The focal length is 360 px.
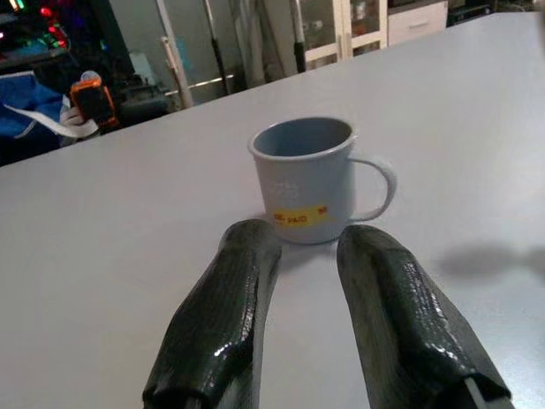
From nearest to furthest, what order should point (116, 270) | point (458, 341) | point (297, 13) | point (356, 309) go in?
point (458, 341)
point (356, 309)
point (116, 270)
point (297, 13)

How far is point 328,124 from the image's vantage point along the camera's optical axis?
11.50 inches

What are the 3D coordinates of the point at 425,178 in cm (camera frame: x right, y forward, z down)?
(14.2, 33.0, -2.4)

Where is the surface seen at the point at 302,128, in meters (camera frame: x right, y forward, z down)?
(0.025, 0.302, -0.064)

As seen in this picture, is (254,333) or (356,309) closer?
(254,333)

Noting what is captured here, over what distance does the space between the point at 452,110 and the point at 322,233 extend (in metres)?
0.295

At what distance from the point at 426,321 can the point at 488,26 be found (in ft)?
3.181

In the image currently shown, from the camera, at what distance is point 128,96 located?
0.771m

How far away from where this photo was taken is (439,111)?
1.495 feet

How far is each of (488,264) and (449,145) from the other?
0.181m

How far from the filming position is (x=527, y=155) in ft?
1.095

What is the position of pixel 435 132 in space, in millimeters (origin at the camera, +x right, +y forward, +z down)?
(188, 409, -83)

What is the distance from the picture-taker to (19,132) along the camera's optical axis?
665mm

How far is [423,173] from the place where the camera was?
33.8cm

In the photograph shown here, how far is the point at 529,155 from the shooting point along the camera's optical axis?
0.333m

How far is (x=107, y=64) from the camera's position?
94.7 cm

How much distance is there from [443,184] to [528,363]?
0.174 m

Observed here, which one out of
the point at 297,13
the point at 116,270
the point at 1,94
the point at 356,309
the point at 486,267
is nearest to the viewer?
the point at 356,309

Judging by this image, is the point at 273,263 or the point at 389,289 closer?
the point at 389,289

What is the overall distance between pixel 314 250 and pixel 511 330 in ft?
0.437

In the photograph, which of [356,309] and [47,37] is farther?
[47,37]

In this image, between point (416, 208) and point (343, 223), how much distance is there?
0.069 meters

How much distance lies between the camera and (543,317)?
0.197m
